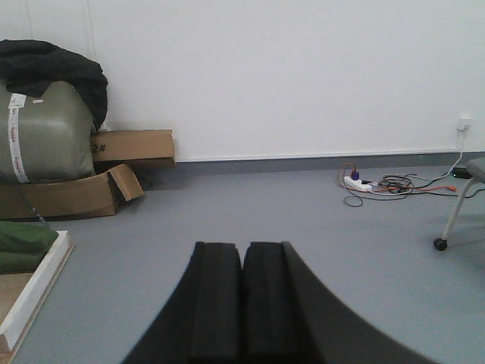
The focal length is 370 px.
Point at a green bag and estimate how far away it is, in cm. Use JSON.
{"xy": [26, 243], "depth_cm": 152.8}
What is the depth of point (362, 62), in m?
2.44
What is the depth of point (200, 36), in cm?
228.9
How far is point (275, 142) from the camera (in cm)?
258.8
